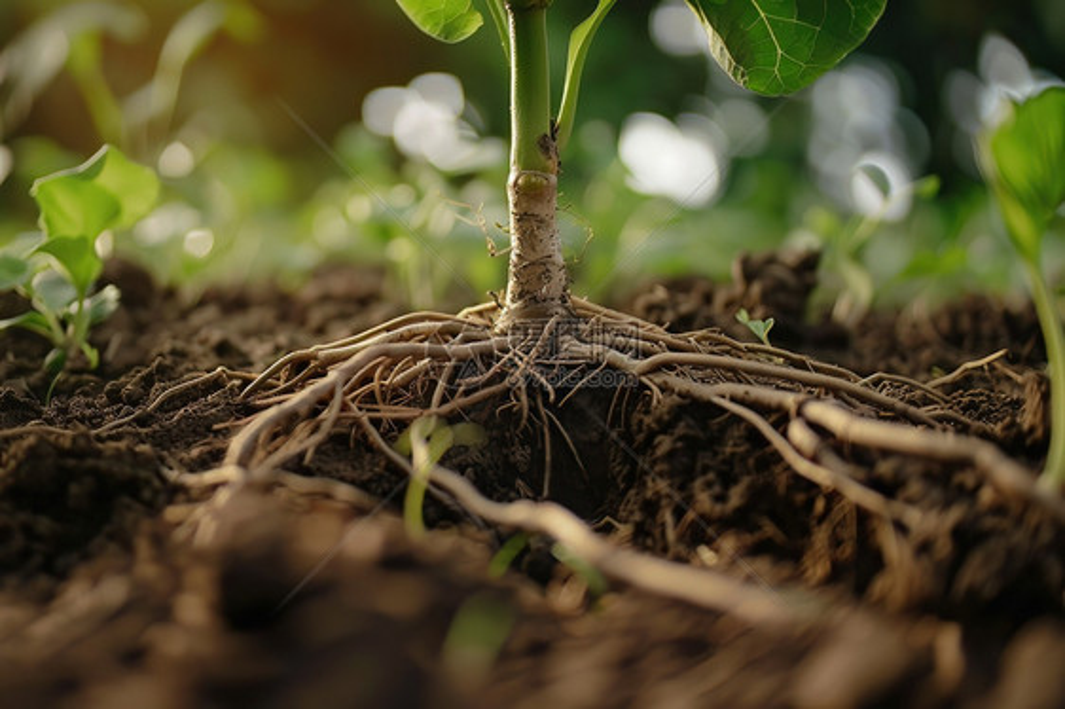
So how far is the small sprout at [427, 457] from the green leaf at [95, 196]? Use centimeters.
My estimate is 21.9 cm.
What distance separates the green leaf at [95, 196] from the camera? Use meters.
It's roughly 0.553 m from the lens.
